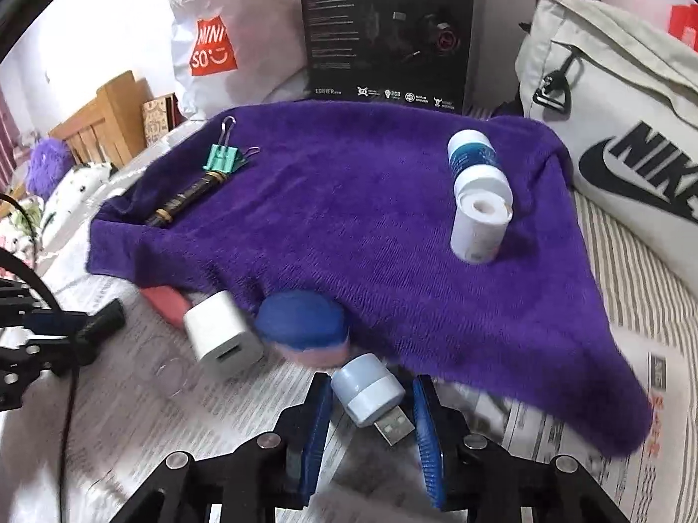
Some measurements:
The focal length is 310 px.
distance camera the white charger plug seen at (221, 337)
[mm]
118 mm.

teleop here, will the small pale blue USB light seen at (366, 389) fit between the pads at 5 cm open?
Yes.

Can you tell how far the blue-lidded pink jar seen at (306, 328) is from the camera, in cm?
11.1 cm.

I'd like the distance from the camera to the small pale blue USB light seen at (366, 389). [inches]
4.3 in.

